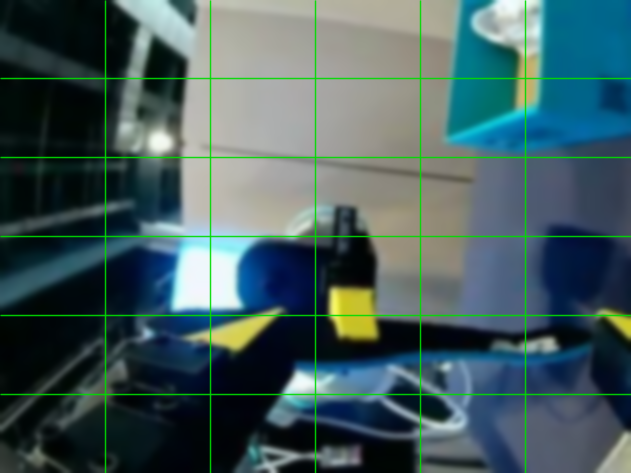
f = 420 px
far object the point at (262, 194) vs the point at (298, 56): point at (262, 194)
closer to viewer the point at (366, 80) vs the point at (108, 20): point at (366, 80)
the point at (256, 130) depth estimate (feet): 6
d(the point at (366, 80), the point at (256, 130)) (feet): 2
